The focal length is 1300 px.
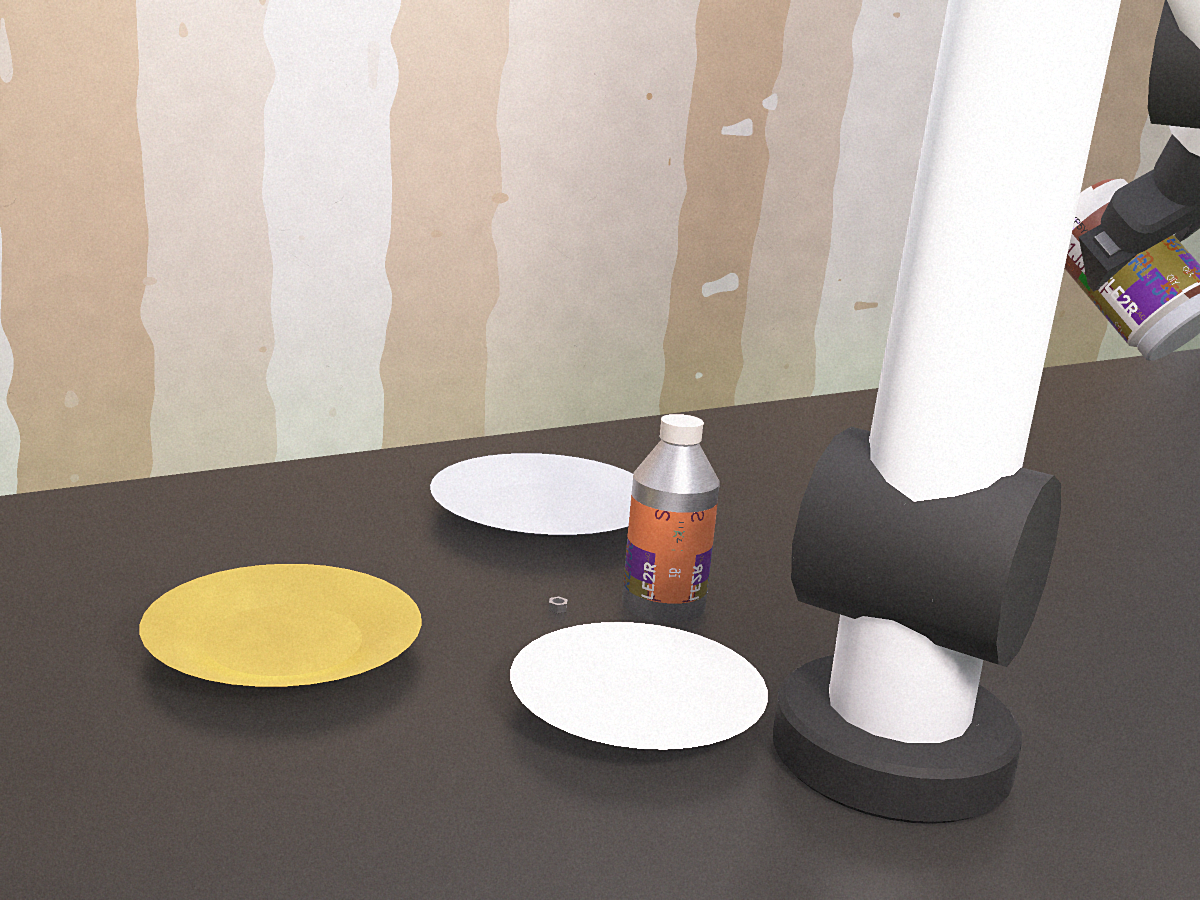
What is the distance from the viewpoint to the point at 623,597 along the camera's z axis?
3.141 feet

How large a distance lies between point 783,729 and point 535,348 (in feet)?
2.563

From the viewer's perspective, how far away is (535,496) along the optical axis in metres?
1.146

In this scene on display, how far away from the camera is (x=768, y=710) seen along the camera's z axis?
2.711 feet

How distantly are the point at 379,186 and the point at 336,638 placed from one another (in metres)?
0.589

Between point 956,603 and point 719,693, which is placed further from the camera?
point 719,693

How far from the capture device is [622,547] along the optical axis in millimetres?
1062

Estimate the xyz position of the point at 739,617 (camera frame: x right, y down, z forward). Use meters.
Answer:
(0.102, 0.123, 0.953)

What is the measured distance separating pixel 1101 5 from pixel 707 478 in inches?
15.95

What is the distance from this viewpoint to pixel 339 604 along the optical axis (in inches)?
35.69

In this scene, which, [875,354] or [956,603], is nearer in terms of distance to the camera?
[956,603]

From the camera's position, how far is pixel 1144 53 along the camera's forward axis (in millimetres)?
1902

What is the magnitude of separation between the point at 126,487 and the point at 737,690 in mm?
577

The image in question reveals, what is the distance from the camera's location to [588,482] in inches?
46.37

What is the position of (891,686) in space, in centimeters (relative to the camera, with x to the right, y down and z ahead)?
(16.3, 13.2, 72.7)

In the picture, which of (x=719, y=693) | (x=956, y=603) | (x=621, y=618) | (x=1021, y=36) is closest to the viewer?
(x=1021, y=36)

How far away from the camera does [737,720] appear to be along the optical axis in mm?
781

